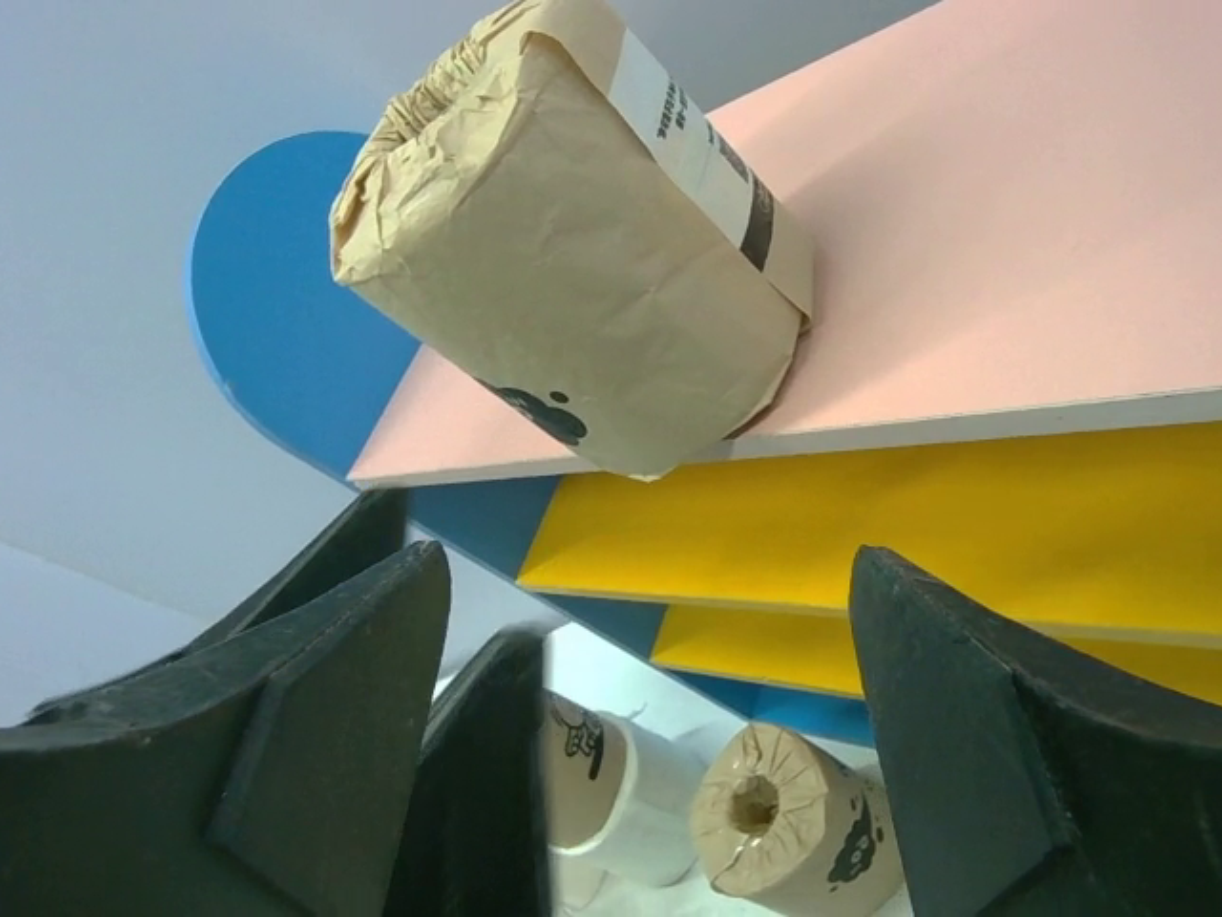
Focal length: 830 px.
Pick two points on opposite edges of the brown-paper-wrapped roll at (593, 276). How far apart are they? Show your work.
Physical size ~ 13.8 cm
Edges: (418, 83), (732, 430)
Apparent size = sqrt((732 - 418)**2 + (430 - 83)**2) = 468 px
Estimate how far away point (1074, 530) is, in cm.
30.9
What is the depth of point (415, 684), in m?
0.13
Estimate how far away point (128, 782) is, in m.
0.06
